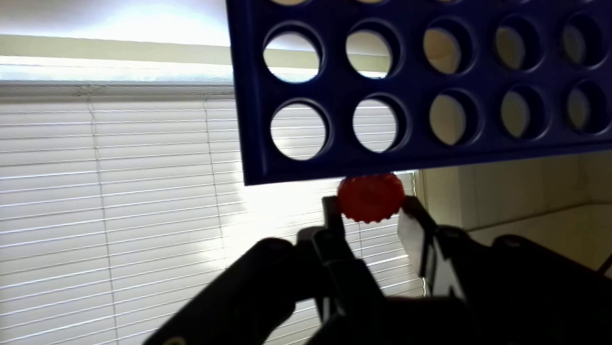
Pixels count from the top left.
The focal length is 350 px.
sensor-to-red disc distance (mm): 157
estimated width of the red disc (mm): 21
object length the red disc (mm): 31
